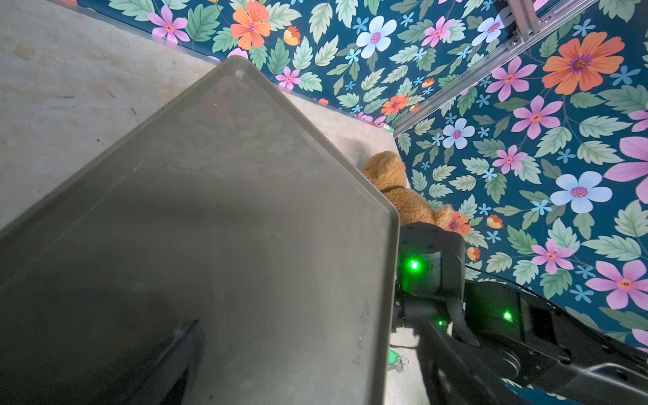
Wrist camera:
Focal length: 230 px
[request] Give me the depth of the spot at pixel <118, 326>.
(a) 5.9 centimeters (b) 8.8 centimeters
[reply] (b) 8.8 centimeters
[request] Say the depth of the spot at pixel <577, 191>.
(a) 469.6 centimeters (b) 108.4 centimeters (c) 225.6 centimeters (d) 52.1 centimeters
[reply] (d) 52.1 centimeters
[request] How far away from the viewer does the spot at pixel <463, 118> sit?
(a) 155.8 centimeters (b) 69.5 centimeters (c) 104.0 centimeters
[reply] (b) 69.5 centimeters
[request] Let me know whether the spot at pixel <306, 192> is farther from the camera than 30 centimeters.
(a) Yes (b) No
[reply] (b) No
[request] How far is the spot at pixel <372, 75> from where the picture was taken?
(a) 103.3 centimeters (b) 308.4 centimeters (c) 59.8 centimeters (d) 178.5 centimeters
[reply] (c) 59.8 centimeters
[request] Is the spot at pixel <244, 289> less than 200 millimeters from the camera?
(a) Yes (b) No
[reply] (a) Yes
